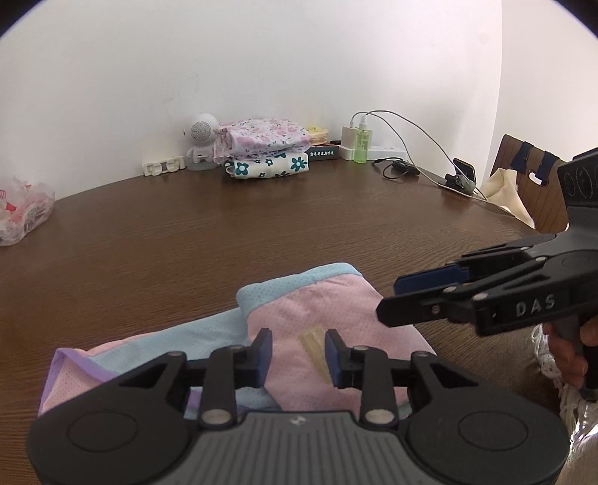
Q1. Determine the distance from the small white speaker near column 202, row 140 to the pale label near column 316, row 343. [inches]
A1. Approx. 21.6 inches

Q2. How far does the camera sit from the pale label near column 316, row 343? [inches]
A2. Approx. 6.7 inches

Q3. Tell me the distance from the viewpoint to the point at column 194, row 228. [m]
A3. Approx. 0.346 metres

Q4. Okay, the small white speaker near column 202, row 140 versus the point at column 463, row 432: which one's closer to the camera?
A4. The point at column 463, row 432

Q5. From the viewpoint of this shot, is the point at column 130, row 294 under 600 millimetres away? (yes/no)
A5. Yes

